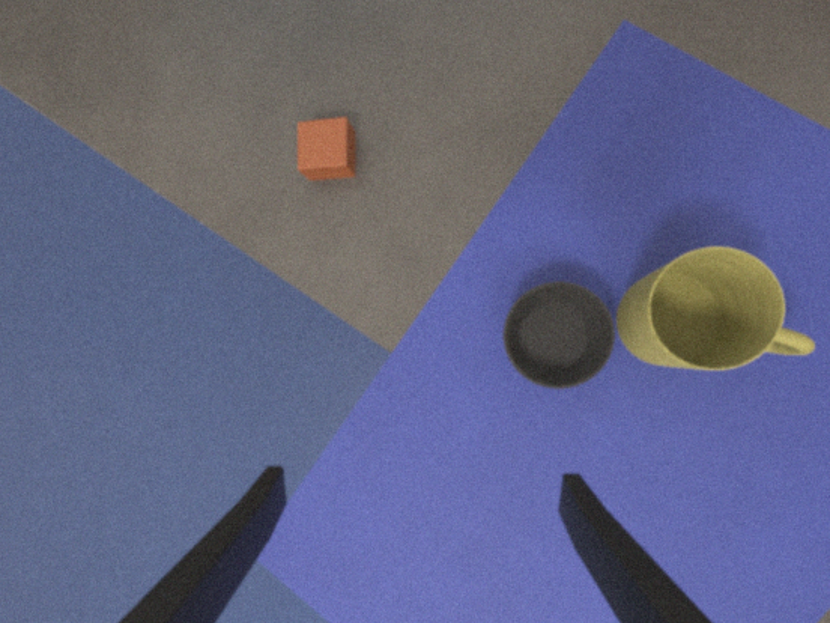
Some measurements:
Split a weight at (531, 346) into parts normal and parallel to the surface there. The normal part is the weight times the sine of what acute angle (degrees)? 89 degrees
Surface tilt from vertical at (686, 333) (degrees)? 90 degrees
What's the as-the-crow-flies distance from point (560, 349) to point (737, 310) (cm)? 12.5 cm
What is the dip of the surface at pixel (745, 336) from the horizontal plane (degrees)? 89 degrees
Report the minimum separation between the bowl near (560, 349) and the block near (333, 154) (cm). 18.5 cm
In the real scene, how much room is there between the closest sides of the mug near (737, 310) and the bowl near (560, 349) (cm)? 1.0 cm
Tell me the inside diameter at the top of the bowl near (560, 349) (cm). 7.8 cm
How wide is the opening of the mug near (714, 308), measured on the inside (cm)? 7.5 cm
